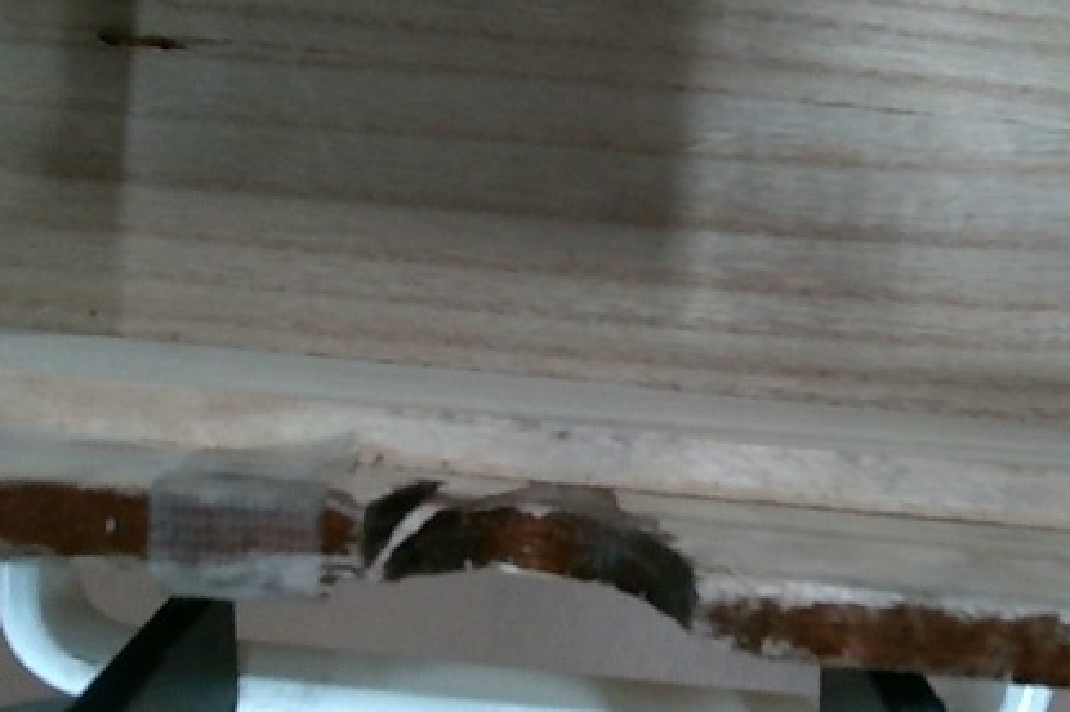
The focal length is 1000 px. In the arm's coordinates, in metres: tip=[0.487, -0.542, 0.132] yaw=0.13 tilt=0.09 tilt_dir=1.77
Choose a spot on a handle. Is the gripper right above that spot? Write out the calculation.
Handle: pixel (529, 705)
Where the gripper would land: (530, 629)
Offset right in the picture ≈ 0.001 m
Offset up in the picture ≈ -0.009 m
Picture right, in the arm's axes = (cos(yaw), sin(yaw)) = (cos(0.13), sin(0.13)) = (0.992, 0.130)
Picture up, in the arm's axes = (-sin(yaw), cos(yaw)) = (-0.130, 0.992)
Move = offset right × picture right + offset up × picture up = 0.001 × (0.992, 0.130) + (-0.009) × (-0.130, 0.992) = (0.002, -0.009) m
New position = tip + move = (0.487, -0.542) + (0.002, -0.009) = (0.489, -0.551) m
Distance to move = √(0.002² + (-0.009)²) = 0.009 m
Lined up (within 0.02 m)? 0.009 < 0.02, so yes
